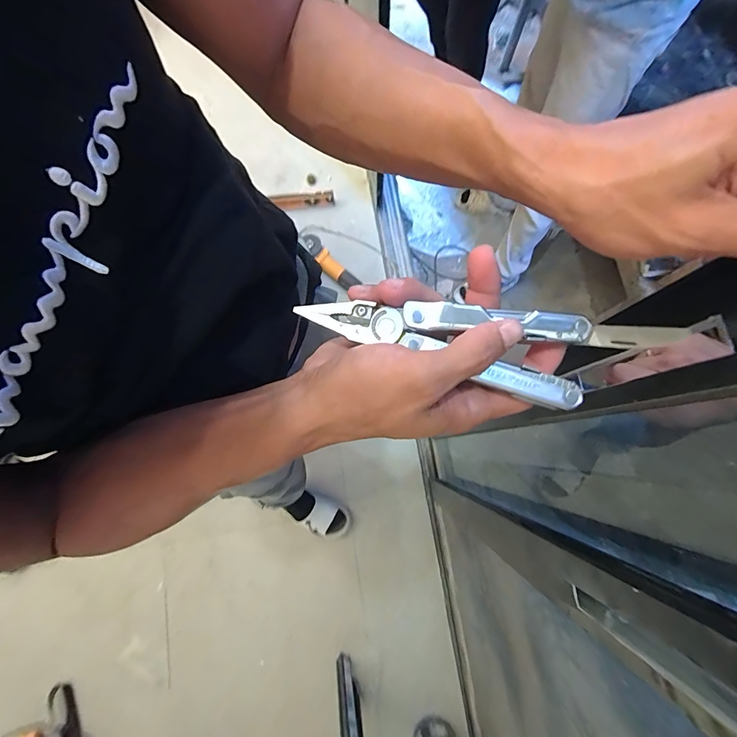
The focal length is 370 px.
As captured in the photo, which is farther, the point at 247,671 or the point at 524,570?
the point at 247,671

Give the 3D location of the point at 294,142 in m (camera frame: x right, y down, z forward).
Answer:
(-0.281, -0.860, 1.412)

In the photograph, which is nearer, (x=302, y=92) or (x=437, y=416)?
(x=437, y=416)

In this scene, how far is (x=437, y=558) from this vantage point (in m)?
1.165

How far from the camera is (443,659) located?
1109 millimetres

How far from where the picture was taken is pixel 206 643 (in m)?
1.153

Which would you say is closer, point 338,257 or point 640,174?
point 640,174

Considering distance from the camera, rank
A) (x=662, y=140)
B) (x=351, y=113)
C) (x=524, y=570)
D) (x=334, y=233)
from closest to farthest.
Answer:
1. (x=662, y=140)
2. (x=351, y=113)
3. (x=524, y=570)
4. (x=334, y=233)

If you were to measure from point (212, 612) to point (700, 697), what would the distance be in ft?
4.229

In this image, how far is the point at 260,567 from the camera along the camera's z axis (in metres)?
1.259

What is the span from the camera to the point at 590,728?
1.222 feet

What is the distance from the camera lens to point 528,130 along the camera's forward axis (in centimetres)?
19.2

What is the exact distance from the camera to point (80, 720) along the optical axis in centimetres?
108.7

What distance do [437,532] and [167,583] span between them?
34.40 inches

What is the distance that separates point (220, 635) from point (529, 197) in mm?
1432

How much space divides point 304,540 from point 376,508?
0.370 metres

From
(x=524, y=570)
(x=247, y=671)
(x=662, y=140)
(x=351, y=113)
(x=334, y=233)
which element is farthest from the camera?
(x=334, y=233)

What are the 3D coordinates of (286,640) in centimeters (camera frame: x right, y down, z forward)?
(-25.5, 84.3, 114.9)

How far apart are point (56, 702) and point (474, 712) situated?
1236 mm

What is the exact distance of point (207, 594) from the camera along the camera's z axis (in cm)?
116.8

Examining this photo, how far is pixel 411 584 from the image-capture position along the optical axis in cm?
118.5

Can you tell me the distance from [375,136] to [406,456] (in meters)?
1.071

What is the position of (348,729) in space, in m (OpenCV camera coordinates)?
(-0.050, 0.880, 0.902)
